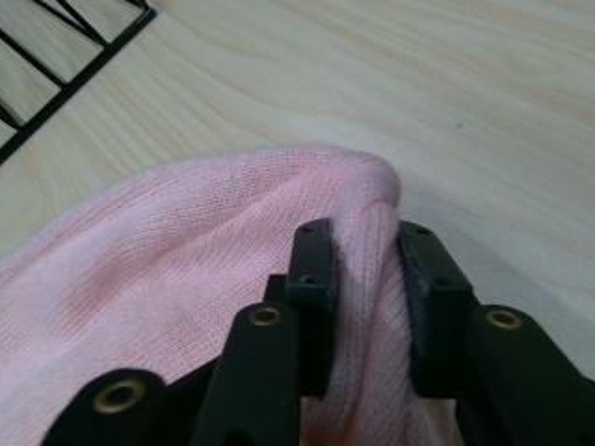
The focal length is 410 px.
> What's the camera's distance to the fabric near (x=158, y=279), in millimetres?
Its depth is about 128 mm.
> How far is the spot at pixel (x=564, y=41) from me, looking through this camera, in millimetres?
It's about 147 mm away.
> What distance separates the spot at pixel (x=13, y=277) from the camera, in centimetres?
About 14.1 cm.
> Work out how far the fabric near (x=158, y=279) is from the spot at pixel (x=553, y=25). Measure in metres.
The distance is about 0.173 m.
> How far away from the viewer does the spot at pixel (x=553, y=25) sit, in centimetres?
I'd estimate 15.1 cm.
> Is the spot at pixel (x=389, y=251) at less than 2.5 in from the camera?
no
